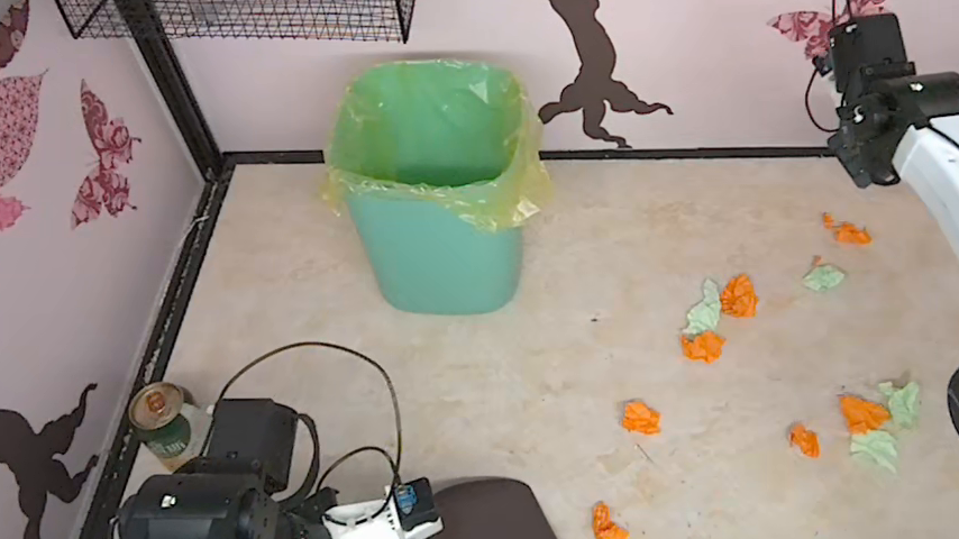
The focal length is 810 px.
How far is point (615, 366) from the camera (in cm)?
101.0
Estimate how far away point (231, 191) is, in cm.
120.4
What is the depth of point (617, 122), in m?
1.23
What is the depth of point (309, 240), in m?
1.12
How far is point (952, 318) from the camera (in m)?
1.04
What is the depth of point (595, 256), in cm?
112.5
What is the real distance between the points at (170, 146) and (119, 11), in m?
0.21
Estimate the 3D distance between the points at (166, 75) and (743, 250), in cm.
82.5
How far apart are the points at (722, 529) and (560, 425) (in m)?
0.21
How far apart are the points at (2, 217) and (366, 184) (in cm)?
36.3
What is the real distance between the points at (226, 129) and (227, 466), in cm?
81.3
